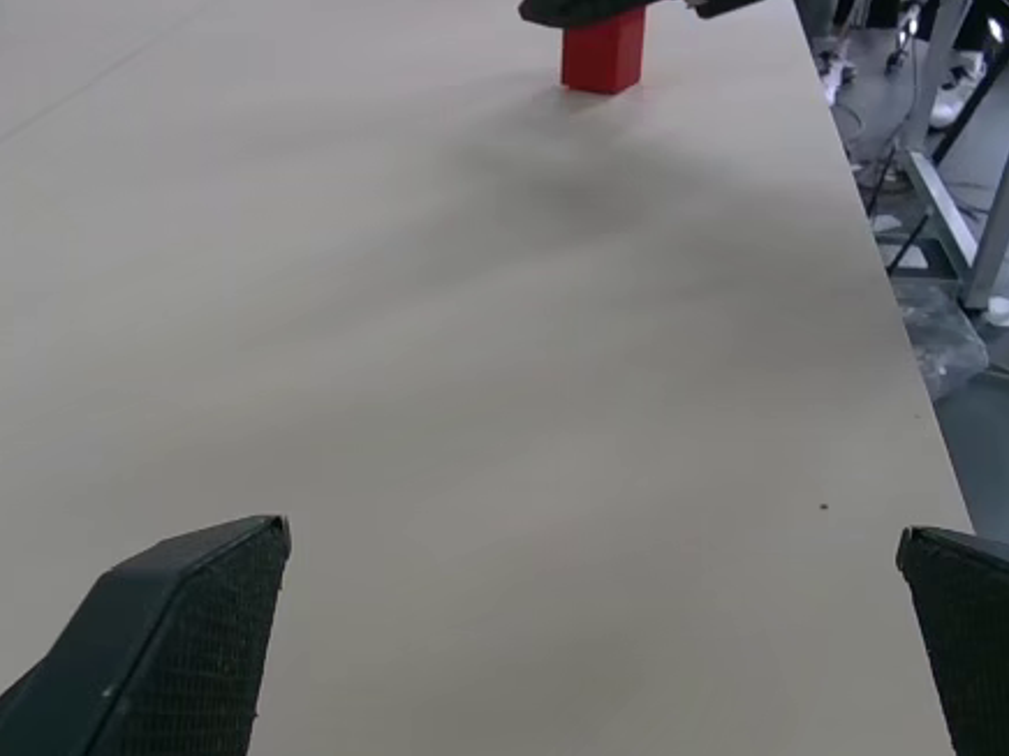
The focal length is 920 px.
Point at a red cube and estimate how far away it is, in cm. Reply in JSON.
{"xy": [602, 54], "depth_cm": 44.2}
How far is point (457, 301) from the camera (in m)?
0.308
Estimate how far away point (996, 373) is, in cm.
142.2
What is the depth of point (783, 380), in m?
0.263
